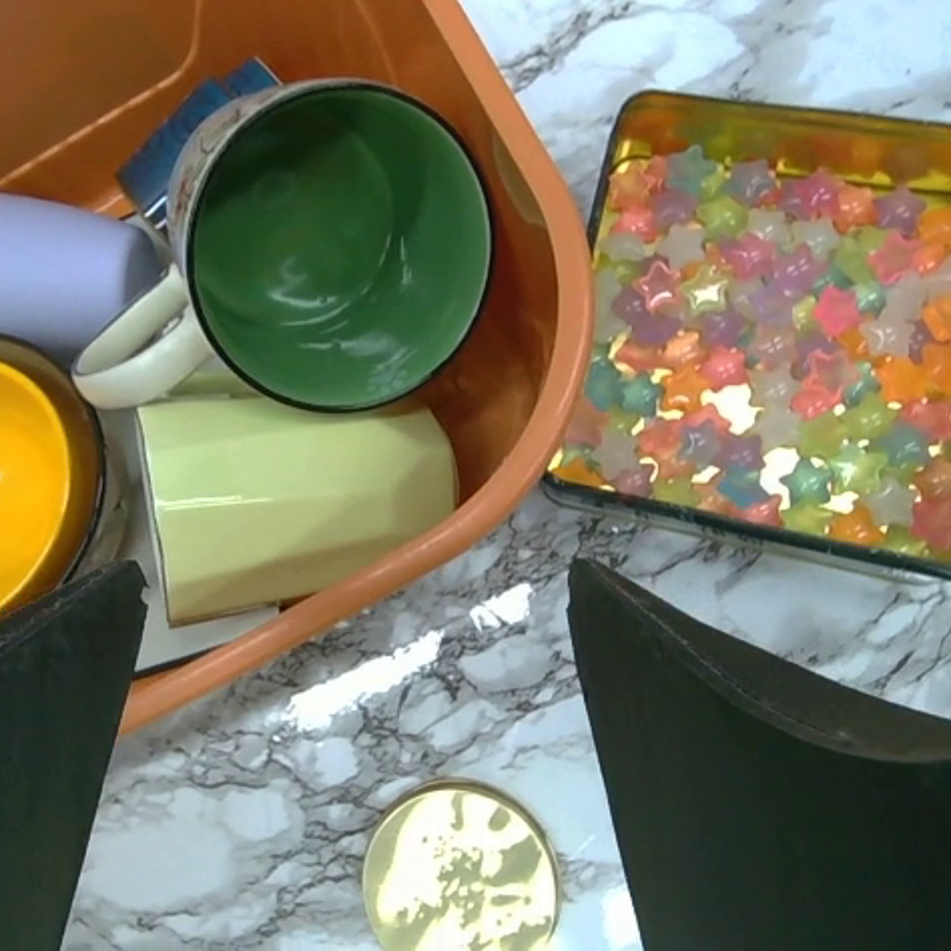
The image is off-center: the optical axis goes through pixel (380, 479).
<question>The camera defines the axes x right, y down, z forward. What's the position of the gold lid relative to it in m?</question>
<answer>(0.034, 0.166, 0.331)</answer>
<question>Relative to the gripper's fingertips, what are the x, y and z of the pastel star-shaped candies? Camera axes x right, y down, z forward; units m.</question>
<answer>(0.185, -0.087, 0.185)</answer>
